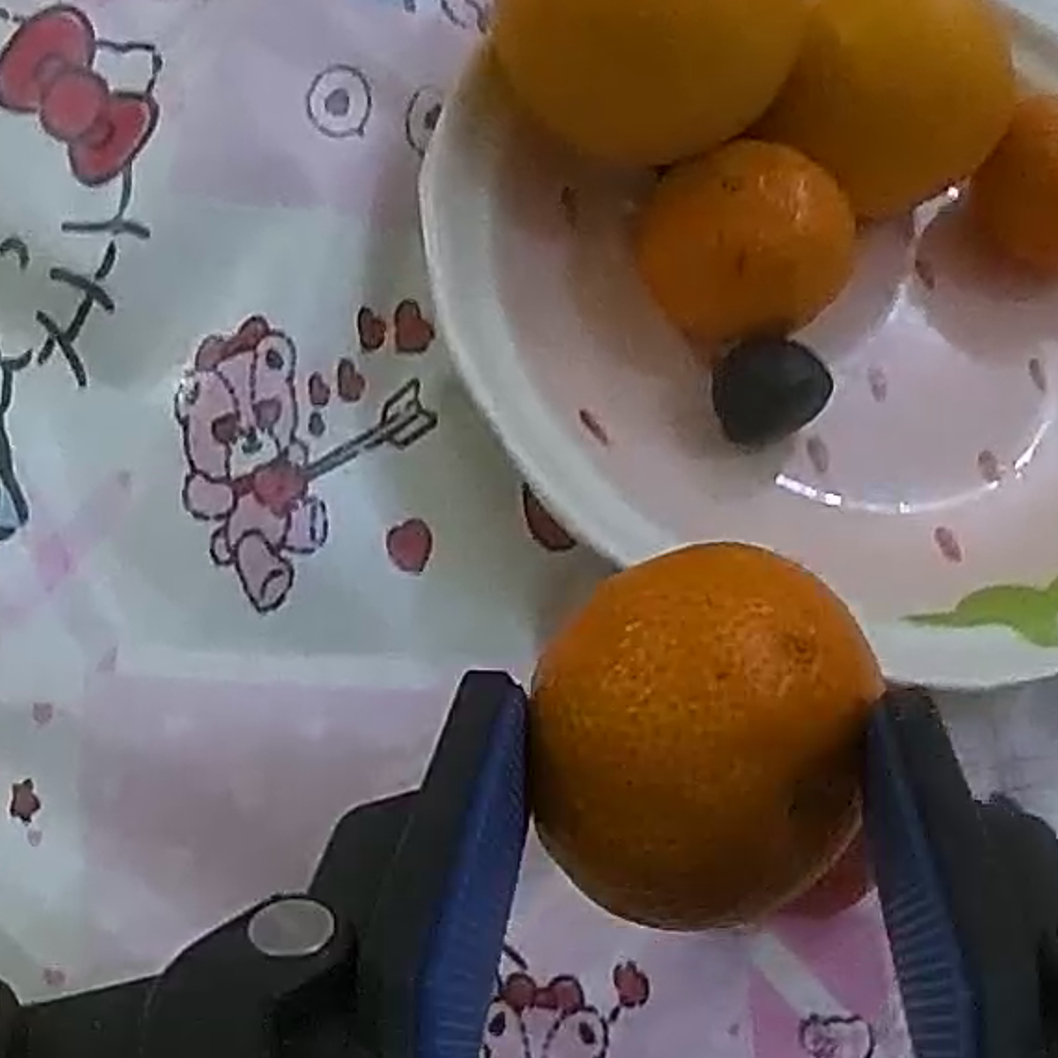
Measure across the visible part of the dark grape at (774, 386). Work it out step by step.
Real span ≈ 2.4 cm
Endpoints: (713, 410), (827, 367)
Span in the image = √((827 - 713)² + (410 - 367)²) = 122 px
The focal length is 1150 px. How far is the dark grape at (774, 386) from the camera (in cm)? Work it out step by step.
Depth = focal length · real span / span in the image = 1150 · 2.4 / 122 = 22.6 cm
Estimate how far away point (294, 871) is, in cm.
17.5
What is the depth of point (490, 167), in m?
0.228
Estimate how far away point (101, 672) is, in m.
0.176
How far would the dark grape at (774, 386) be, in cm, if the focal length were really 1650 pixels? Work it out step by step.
Depth = focal length · real span / span in the image = 1650 · 2.4 / 122 = 32.5 cm
